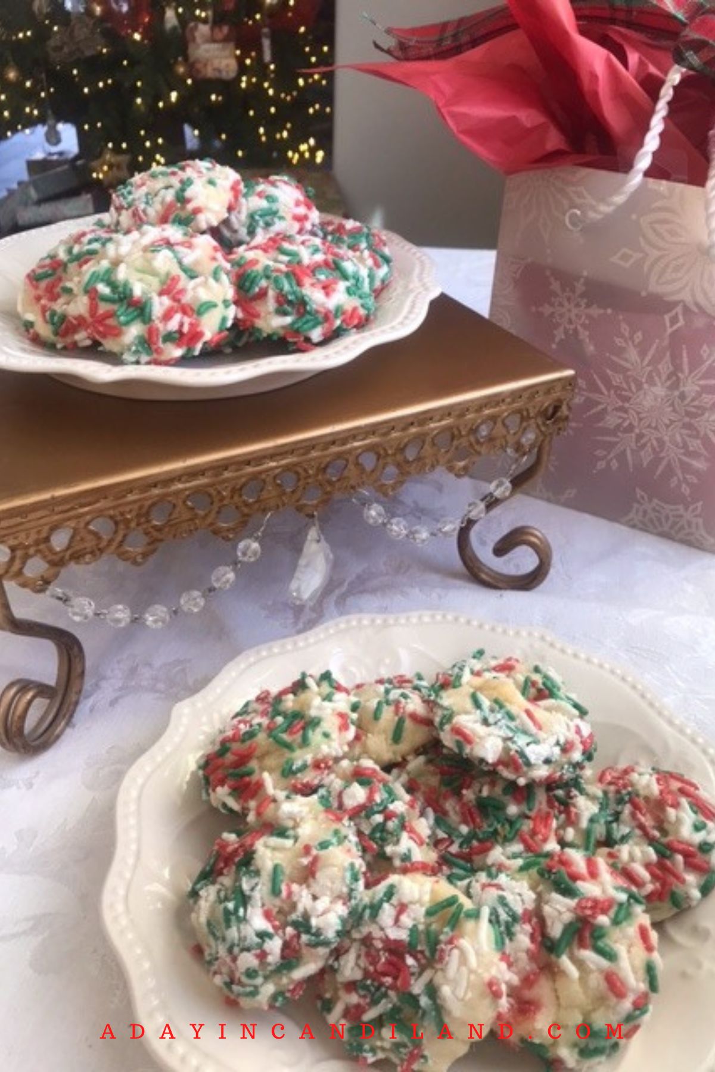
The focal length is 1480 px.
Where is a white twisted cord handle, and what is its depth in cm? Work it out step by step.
Pixel: (639, 162)
Edges: (579, 228), (684, 68)
Size in pixels = sqrt((684 - 579)^2 + (228 - 68)^2) = 191 px
Actual size: about 8.0 cm
Depth = focal length * actual size / size in pixels = 1480 * 8.0 / 191 = 62.0 cm
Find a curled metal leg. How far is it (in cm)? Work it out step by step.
Pixel: (510, 541)
Edges: (494, 588), (544, 441)
Size in pixels = sqrt((544 - 494)^2 + (588 - 441)^2) = 155 px
Actual size: about 7.0 cm
Depth = focal length * actual size / size in pixels = 1480 * 7.0 / 155 = 66.8 cm
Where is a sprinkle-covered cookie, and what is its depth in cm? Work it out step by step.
Pixel: (274, 906)
Edges: (223, 990), (332, 820)
Size in pixels = sqrt((332 - 223)^2 + (990 - 820)^2) = 202 px
Actual size: about 6.2 cm
Depth = focal length * actual size / size in pixels = 1480 * 6.2 / 202 = 45.4 cm
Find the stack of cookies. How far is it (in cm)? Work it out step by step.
Pixel: (205, 269)
Edges: (21, 289), (388, 253)
Size in pixels = sqrt((388 - 21)^2 + (289 - 253)^2) = 369 px
Actual size: about 14.4 cm
Depth = focal length * actual size / size in pixels = 1480 * 14.4 / 369 = 57.8 cm
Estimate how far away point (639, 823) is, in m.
0.488
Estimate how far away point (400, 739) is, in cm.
50.8
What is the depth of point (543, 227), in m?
0.667
